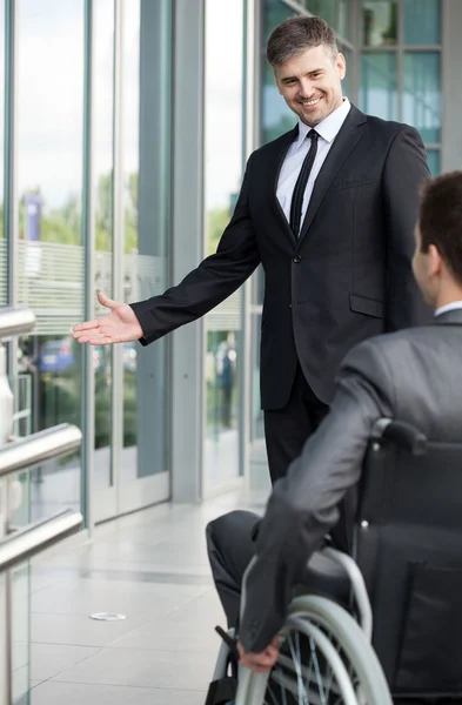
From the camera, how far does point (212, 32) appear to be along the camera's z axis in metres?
8.36

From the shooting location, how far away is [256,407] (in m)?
12.3

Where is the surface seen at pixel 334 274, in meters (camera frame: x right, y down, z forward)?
(0.26, -0.20, 3.29)

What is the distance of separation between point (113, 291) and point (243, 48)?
260cm

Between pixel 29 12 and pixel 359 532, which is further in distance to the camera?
pixel 29 12

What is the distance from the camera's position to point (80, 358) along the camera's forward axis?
671cm

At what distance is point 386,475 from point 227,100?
6.92m

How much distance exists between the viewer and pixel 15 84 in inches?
235

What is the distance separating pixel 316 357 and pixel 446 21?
15.0m

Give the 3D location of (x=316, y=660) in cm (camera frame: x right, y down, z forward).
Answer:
(14, 51, 215)

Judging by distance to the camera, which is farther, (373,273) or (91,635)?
(91,635)

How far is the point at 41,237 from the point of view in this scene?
20.7 ft

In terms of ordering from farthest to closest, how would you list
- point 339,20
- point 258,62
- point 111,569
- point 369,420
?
point 339,20, point 258,62, point 111,569, point 369,420

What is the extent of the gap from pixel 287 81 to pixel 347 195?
325mm

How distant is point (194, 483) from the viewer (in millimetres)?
8250

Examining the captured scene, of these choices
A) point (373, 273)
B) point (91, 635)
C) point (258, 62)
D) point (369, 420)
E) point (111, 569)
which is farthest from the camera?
point (258, 62)

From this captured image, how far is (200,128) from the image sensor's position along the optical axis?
816 cm

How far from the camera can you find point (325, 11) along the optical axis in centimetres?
1490

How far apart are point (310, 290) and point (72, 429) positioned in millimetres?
928

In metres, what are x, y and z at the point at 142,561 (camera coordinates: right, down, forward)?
(-0.42, 0.99, 6.20)

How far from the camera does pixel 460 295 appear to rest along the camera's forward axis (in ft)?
7.02

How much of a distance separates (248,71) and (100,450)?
322 cm

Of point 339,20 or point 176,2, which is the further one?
point 339,20
